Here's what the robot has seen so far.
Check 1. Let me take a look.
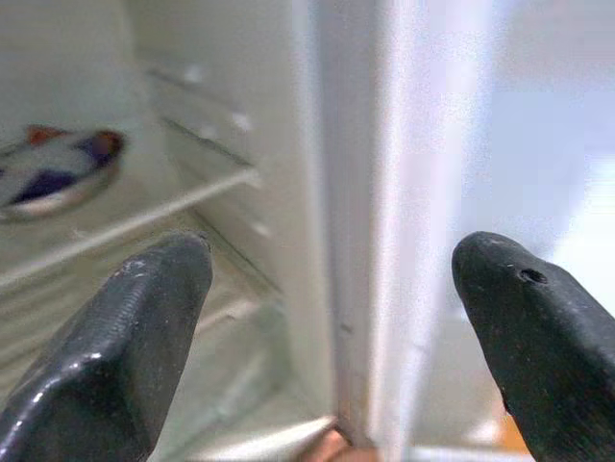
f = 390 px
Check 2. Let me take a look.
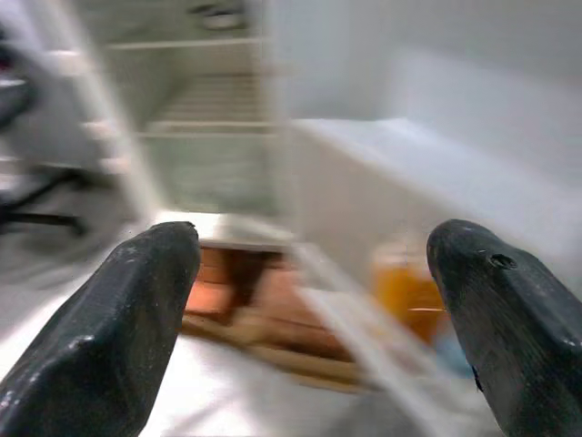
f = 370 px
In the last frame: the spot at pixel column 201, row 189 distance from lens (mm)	835
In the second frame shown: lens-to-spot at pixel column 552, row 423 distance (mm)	60
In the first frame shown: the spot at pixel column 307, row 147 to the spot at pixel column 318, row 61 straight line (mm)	67
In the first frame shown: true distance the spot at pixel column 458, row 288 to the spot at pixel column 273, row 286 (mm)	397
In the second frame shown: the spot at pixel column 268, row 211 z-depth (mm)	846
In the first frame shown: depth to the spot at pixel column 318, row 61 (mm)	238
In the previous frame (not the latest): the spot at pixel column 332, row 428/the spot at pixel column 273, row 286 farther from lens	spot at pixel column 332, row 428
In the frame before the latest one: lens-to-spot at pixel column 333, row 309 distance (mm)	391
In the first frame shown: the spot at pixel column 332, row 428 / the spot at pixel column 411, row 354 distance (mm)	312
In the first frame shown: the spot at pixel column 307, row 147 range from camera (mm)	289
